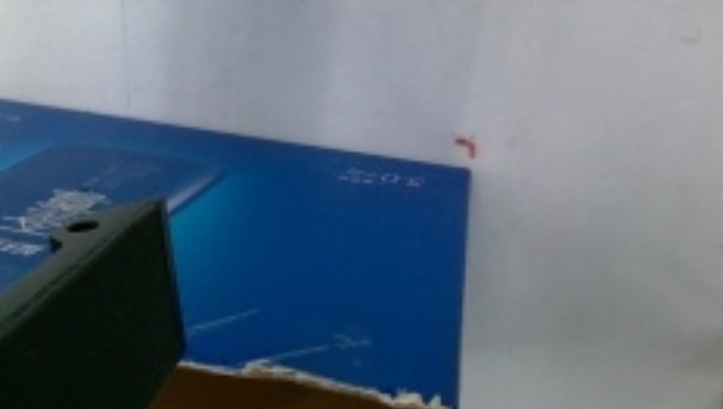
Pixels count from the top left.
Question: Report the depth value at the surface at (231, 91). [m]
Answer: roughly 0.300 m

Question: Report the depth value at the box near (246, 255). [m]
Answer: roughly 0.198 m

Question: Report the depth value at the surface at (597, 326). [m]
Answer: roughly 0.310 m

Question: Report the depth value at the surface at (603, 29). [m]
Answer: roughly 0.264 m

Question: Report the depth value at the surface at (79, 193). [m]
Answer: roughly 0.228 m

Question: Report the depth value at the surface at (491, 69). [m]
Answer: roughly 0.277 m

